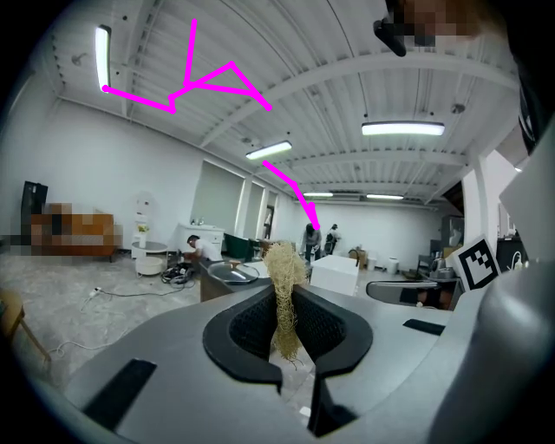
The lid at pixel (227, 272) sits 2 feet from the camera.
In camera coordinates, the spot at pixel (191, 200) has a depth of 10 feet.
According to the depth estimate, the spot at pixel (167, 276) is 5 feet from the camera.
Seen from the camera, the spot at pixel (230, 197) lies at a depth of 13 feet.
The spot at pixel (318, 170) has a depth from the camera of 12 feet.
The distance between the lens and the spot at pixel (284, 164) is 12 feet.
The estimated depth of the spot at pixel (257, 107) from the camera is 5 feet.
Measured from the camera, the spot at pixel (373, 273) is 13 feet away.
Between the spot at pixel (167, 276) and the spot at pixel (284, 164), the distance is 12 feet.
